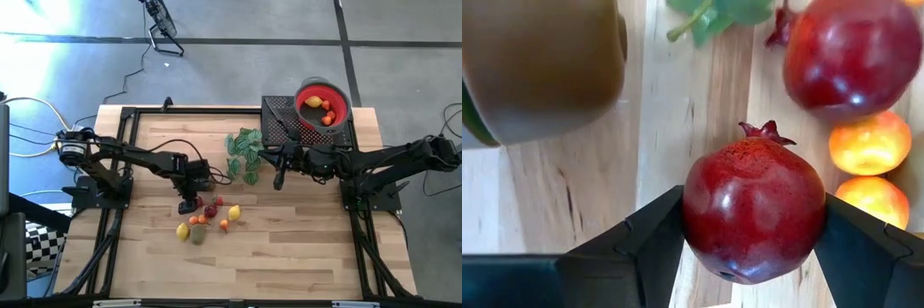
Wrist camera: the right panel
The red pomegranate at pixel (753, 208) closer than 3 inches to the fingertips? yes
